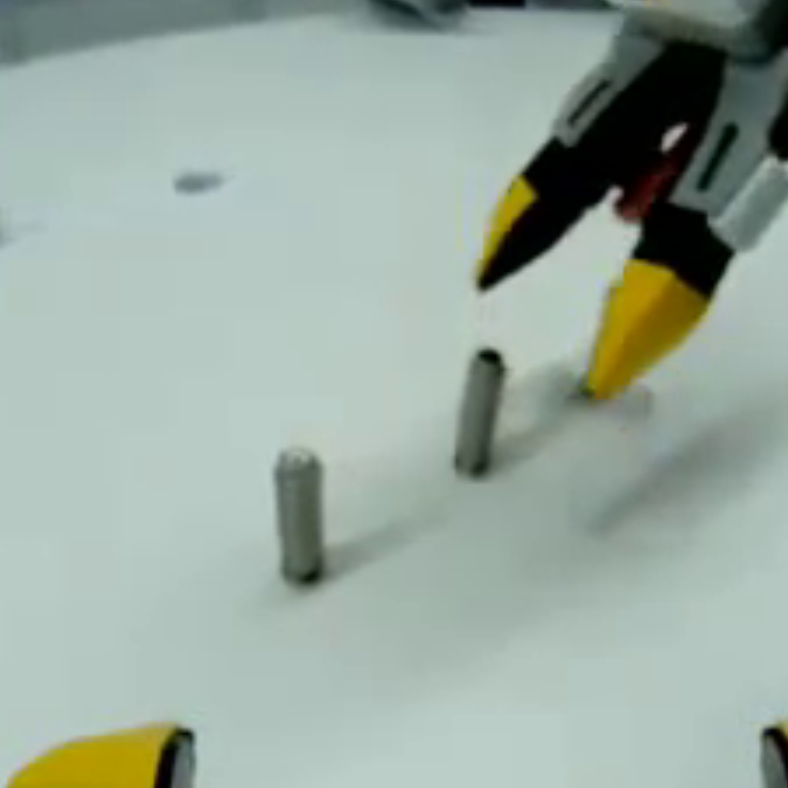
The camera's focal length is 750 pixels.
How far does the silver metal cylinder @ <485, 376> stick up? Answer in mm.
about 55 millimetres
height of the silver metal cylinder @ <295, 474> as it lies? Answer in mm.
about 57 millimetres
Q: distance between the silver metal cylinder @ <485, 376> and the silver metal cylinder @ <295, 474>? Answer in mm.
about 86 millimetres
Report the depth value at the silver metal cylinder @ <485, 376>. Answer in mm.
about 279 millimetres
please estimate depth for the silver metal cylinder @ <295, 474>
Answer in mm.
about 225 millimetres
